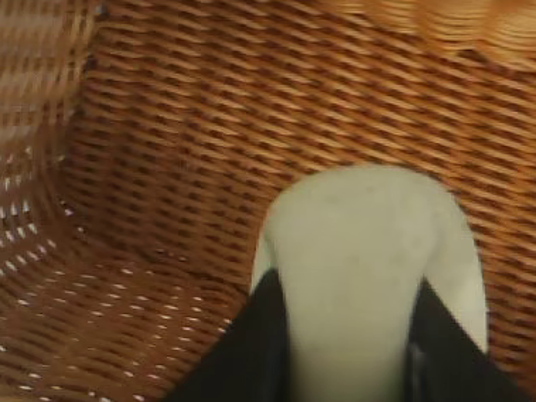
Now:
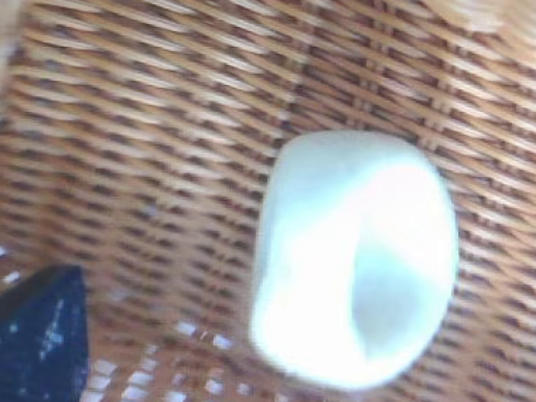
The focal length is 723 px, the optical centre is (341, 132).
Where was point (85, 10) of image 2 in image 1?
[137, 31]
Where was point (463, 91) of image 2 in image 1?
[399, 76]
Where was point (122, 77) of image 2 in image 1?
[162, 77]
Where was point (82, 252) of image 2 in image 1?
[133, 205]
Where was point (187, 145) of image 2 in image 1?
[207, 123]
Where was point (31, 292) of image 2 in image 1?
on the gripper
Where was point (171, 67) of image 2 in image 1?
[195, 68]
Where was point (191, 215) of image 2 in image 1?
[210, 176]
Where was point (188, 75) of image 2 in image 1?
[207, 74]
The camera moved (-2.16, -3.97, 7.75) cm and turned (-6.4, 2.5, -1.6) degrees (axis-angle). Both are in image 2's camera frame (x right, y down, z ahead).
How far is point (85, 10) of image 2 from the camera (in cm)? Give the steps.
In image 1: (137, 31)
Lens distortion: small
Without the rotation = (137, 31) rotated by (6.4, -2.5, 1.6) degrees = (102, -61)
Disparity in y = -61 − 10 = -71 px
Pixels from centre = -61 − 132 = -193 px
Depth = (focal length × move down − pixels from centre × move ahead) / disparity = (723 × (-3.97) − (-193) × 7.75) / (-71) = (-2870.31 − (-1495.75)) / (-71) = -1374.56 / (-71) = 19.4 cm
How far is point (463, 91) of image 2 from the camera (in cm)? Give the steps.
In image 1: (399, 76)
Lens distortion: small
Without the rotation = (399, 76) rotated by (6.4, -2.5, 1.6) degrees = (371, -5)
Disparity in y = -5 − 91 = -96 px
Pixels from centre = -5 − 132 = -137 px
Depth = (focal length × move down − pixels from centre × move ahead) / disparity = (723 × (-3.97) − (-137) × 7.75) / (-96) = (-2870.31 − (-1061.75)) / (-96) = -1808.56 / (-96) = 18.8 cm
